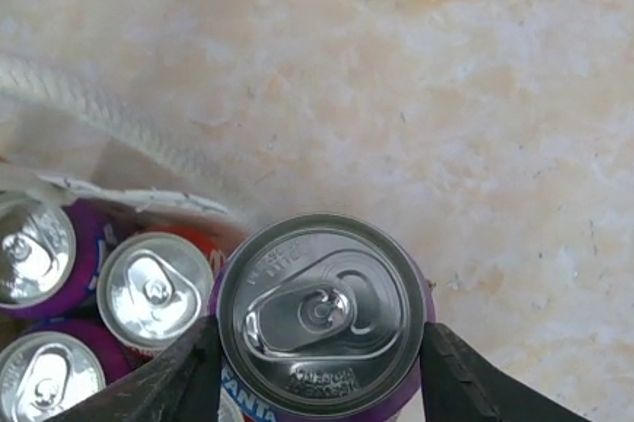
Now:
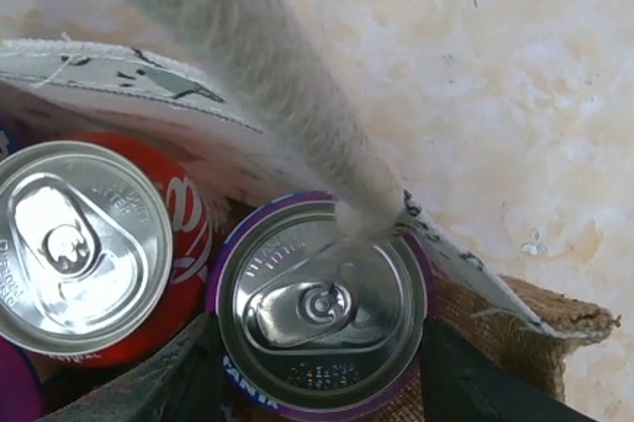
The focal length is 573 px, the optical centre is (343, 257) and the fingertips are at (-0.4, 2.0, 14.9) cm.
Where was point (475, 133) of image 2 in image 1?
[409, 207]
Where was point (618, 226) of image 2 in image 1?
[515, 267]
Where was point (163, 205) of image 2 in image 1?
[208, 265]
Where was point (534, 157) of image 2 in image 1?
[451, 222]
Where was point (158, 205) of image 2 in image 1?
[205, 265]
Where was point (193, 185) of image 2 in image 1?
[222, 253]
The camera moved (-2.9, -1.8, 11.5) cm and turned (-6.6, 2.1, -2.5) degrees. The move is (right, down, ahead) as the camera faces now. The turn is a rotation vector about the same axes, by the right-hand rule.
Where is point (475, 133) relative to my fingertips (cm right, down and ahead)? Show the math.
Same point in image 1: (409, 207)
Lens distortion: small
Corrected for the turn = (409, 207) rotated by (6.6, -2.1, 2.5) degrees = (392, 142)
Parallax in x = 392 − 475 = -83 px
Pixels from centre = 392 − 343 = 49 px
Depth = (focal length × move right − pixels from centre × move ahead) / parallax = (573 × (-2.9) − 49 × 11.5) / (-83) = (-1661.7 − 563.5) / (-83) = -2225.2 / (-83) = 26.8 cm
Right of the camera = (x − centre x) × depth / focal length = (475 − 343) × 26.8 / 573 = 6.2 cm
Down from the camera = (y − centre y) × depth / focal length = (133 − 257) × 26.8 / 573 = -5.8 cm
Offset = (right, down, depth) − fingertips = (6.2, -5.8, 26.8) − (-0.4, 2.0, 14.9) = (6.6, -7.8, 11.9) cm
Between the fingers? no
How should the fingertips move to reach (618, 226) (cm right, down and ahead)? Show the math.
Same point in image 1: (515, 267)
Lens distortion: small
Corrected for the turn = (515, 267) rotated by (6.6, -2.1, 2.5) degrees = (494, 208)
Parallax in x = 494 − 618 = -124 px
Pixels from centre = 494 − 343 = 151 px
Depth = (focal length × move right − pixels from centre × move ahead) / parallax = (573 × (-2.9) − 151 × 11.5) / (-124) = (-1661.7 − 1736.5) / (-124) = -3398.2 / (-124) = 27.4 cm
Right of the camera ≈ 13.3 cm
Down from the camera ≈ -1.5 cm
Offset = (right, down, depth) − fingertips = (13.3, -1.5, 27.4) − (-0.4, 2.0, 14.9) = (13.7, -3.5, 12.5) cm
Between the fingers? no
